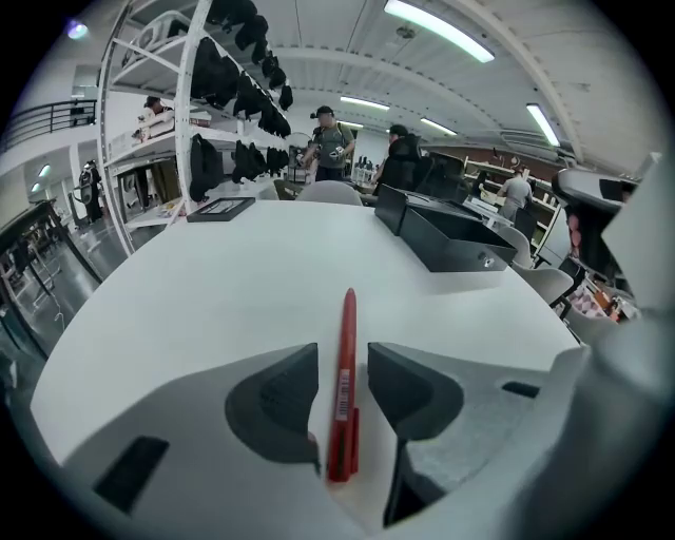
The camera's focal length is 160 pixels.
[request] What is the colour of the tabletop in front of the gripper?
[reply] The tabletop is white.
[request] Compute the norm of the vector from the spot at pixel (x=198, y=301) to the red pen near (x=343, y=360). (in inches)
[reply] 5.8 inches
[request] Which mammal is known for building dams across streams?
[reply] The beaver
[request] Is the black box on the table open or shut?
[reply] The black box is open.
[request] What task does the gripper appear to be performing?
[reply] Picking up a pen
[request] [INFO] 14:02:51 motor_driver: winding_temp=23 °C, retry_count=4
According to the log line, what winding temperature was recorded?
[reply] The recorded winding temperature was 23 °C.
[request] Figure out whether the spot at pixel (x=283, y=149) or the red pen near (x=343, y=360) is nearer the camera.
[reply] The red pen near (x=343, y=360)
